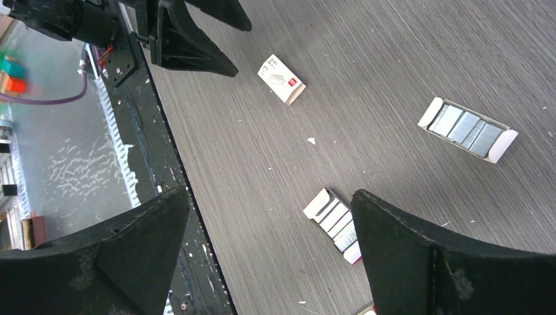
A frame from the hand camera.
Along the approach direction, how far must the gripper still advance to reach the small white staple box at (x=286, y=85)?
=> The forward offset of the small white staple box at (x=286, y=85) from the gripper's fingertips along the gripper's pointing direction is 0.189 m.
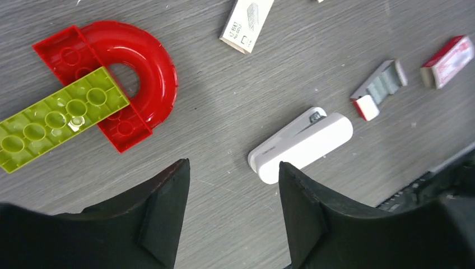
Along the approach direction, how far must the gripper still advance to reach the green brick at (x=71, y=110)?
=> The forward offset of the green brick at (x=71, y=110) from the gripper's fingertips along the gripper's pointing direction is 0.042 m.
